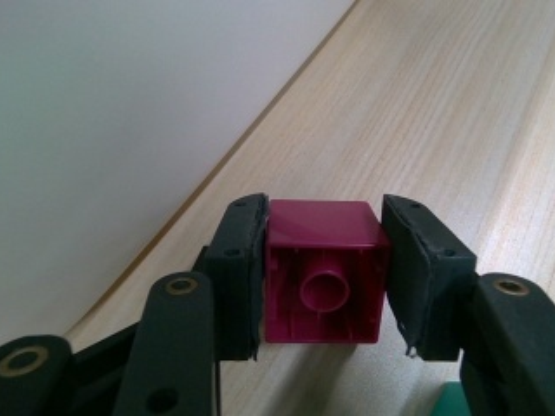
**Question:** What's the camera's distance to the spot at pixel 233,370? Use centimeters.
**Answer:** approx. 10.9 centimeters

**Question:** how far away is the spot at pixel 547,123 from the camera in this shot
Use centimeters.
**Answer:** approx. 14.9 centimeters

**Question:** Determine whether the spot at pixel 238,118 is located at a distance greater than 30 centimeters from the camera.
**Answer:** no

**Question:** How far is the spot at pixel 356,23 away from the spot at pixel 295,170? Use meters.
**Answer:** approx. 0.083 meters

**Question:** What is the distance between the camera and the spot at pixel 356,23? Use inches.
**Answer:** approx. 6.6 inches

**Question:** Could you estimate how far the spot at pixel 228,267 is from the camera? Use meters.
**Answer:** approx. 0.074 meters

